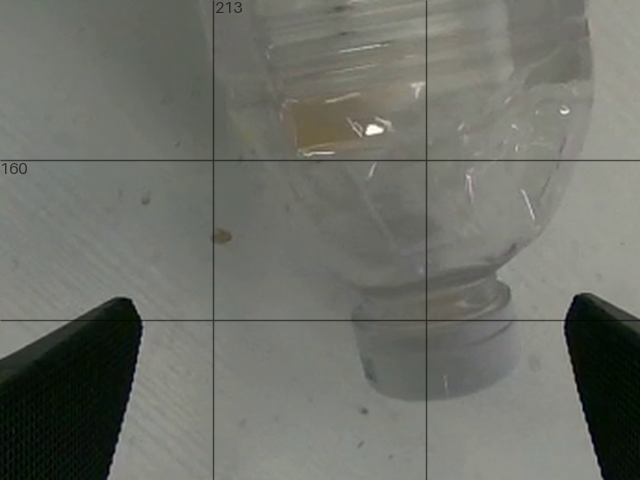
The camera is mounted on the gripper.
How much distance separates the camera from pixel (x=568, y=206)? 22.1 cm.
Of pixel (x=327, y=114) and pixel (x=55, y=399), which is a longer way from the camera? Pixel (x=327, y=114).
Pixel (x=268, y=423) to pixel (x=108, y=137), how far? 9.9 cm.
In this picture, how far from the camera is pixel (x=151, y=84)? 20.9 cm.
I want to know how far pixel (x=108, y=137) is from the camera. 21.2 cm.
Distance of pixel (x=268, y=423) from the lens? 23.2 cm.
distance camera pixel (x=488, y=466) 23.8 cm.
